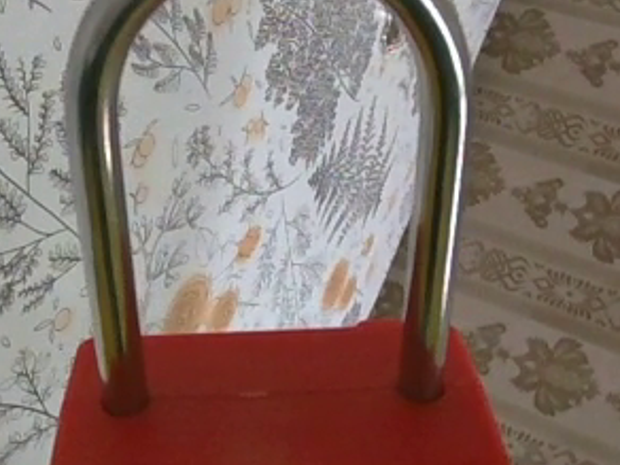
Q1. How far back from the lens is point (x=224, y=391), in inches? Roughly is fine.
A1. 3in

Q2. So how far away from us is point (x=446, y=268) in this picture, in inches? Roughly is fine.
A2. 3in

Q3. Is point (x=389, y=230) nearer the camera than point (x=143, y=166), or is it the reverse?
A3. point (x=143, y=166)

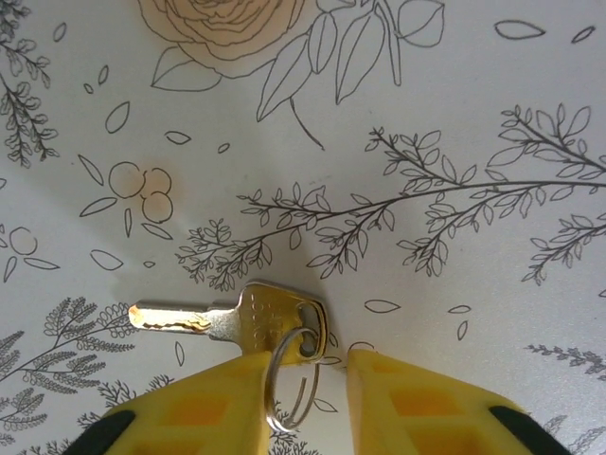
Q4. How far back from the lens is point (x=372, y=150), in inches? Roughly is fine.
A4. 3in

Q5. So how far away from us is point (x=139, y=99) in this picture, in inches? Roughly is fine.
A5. 3in

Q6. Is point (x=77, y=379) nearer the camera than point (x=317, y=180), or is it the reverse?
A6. point (x=317, y=180)

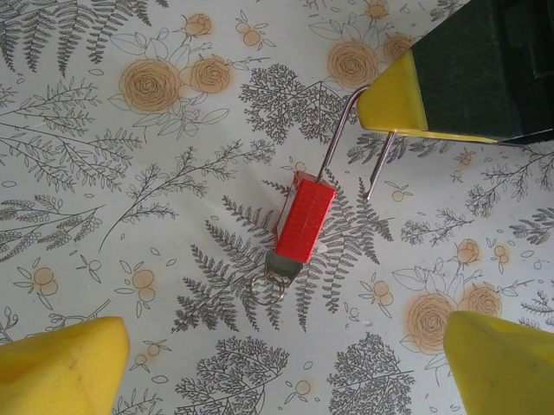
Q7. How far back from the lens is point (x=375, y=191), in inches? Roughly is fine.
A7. 9in

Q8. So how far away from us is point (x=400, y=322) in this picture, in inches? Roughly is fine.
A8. 9in

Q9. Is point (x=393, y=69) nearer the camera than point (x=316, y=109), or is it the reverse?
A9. point (x=393, y=69)

